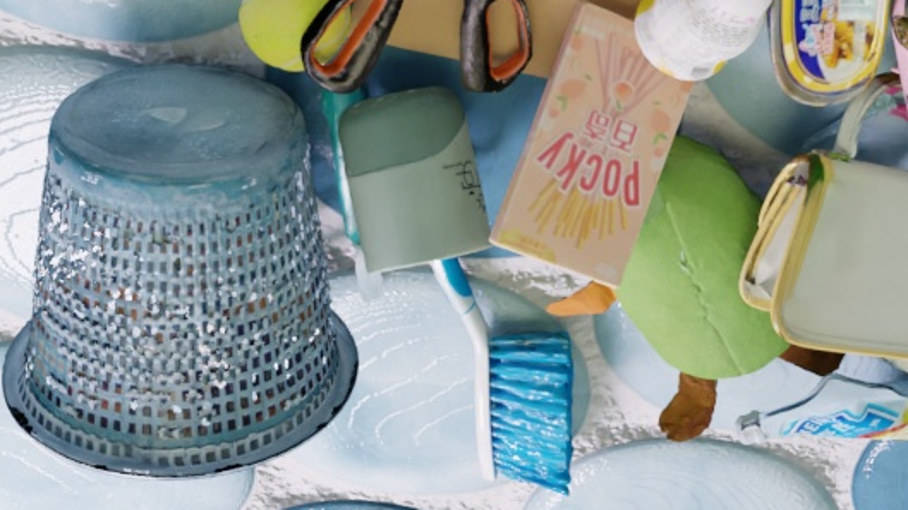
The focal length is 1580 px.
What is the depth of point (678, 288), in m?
1.03
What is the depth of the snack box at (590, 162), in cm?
96.0
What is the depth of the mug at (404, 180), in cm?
100.6
